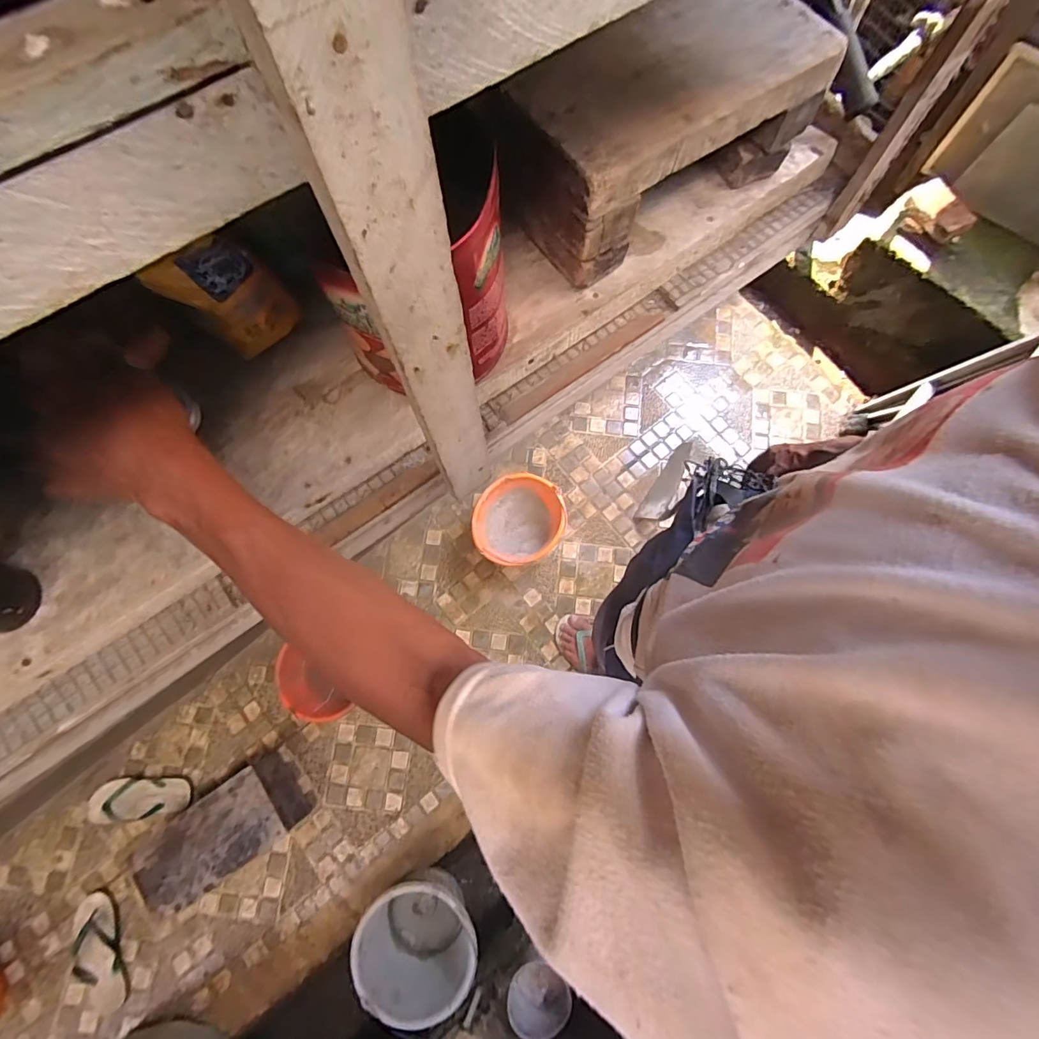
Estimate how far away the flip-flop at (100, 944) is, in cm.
115.7
